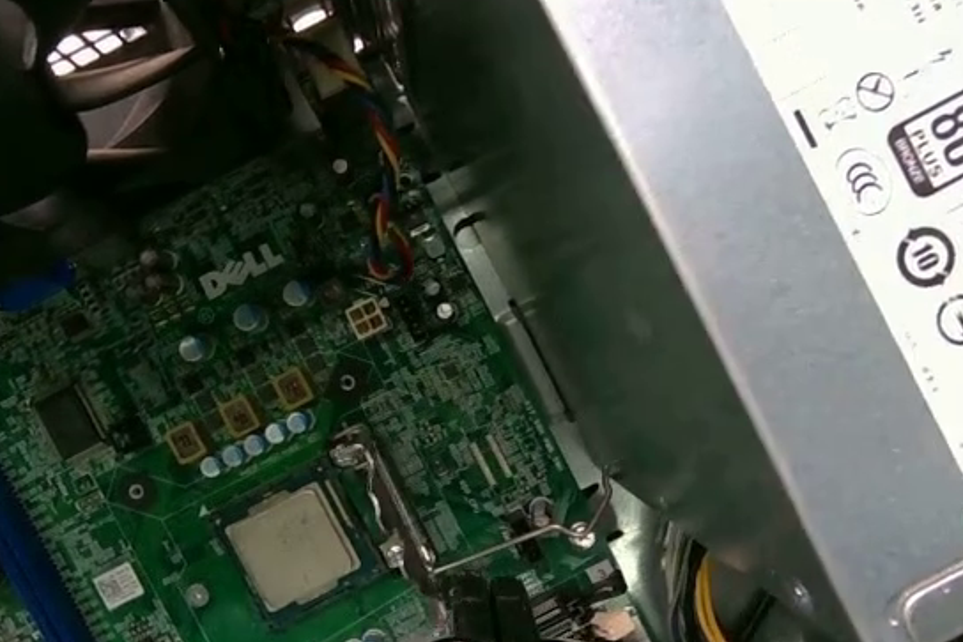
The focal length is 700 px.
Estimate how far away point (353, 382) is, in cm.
22.0
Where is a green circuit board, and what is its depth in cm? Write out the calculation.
Position in the image: (92, 404)
Endpoints: (46, 547), (493, 321)
Size in the image = sqrt((493 - 46)^2 + (547 - 321)^2) = 501 px
Physical size ≈ 15.9 cm
Depth = focal length * physical size / size in the image = 700 * 15.9 / 501 = 22.2 cm
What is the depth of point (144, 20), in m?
0.143
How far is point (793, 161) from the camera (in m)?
0.078
